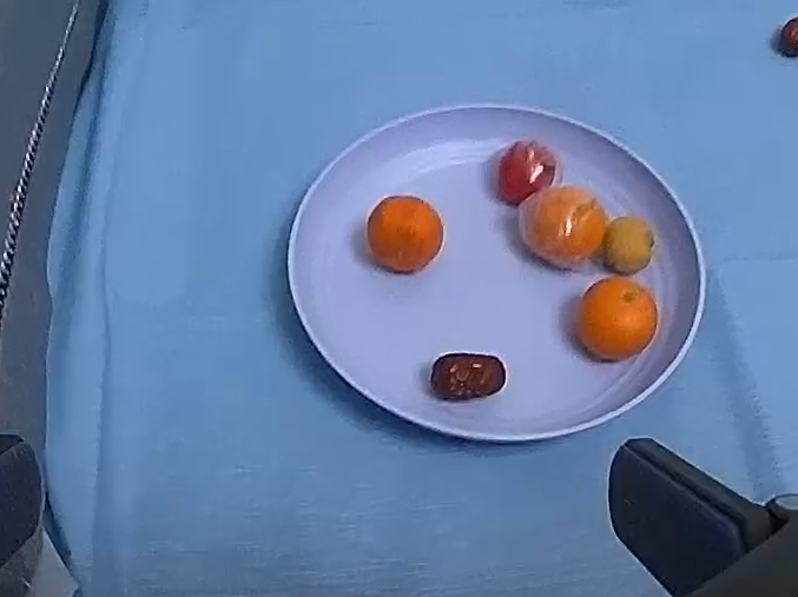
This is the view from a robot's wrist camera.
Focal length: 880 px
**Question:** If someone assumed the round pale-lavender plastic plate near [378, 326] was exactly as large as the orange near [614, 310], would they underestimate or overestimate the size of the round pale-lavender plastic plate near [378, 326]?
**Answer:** underestimate

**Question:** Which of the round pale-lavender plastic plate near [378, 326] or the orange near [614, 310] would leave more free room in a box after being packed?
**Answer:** the orange

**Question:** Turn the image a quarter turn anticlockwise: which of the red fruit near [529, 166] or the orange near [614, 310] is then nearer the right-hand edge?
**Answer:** the orange

